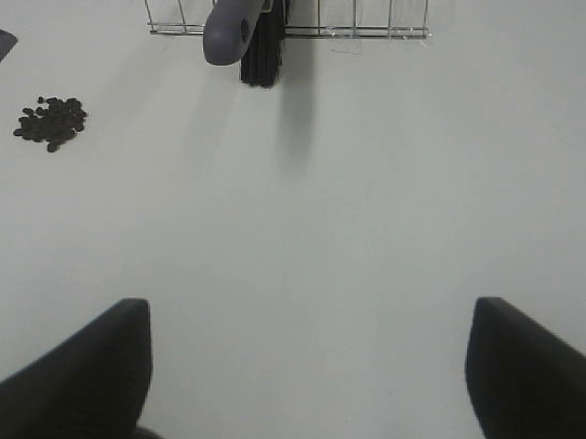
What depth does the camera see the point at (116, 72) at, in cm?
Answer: Roughly 54.9 cm from the viewpoint.
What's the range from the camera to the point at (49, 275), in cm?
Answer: Approximately 41.4 cm.
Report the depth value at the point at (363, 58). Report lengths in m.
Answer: 0.540 m from the camera.
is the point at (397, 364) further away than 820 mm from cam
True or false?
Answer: False
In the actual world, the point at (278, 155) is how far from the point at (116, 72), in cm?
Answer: It comes to 20.5 cm.
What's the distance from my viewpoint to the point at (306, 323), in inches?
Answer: I'd say 14.8 in.
